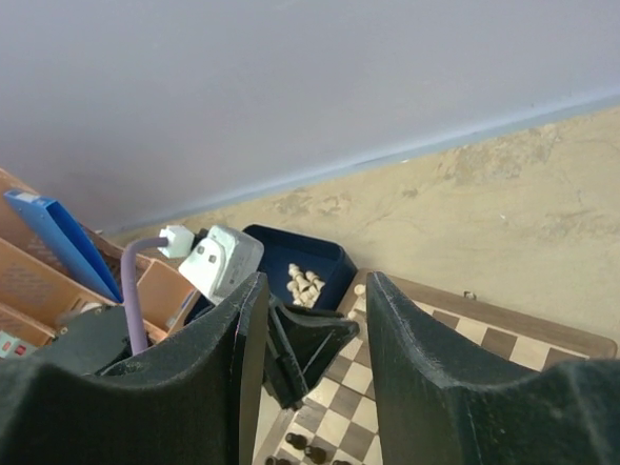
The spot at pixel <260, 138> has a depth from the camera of 29 inches.
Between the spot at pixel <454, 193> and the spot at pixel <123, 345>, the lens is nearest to the spot at pixel <123, 345>.
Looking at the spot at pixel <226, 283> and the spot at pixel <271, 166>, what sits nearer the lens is the spot at pixel <226, 283>.
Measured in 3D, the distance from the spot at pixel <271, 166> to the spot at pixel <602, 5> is 20 inches.
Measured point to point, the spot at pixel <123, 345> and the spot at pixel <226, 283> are 3 inches apart.
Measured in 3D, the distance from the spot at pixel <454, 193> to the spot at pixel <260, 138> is 12 inches.
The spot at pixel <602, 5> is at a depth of 21 inches.
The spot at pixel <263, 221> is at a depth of 30 inches.
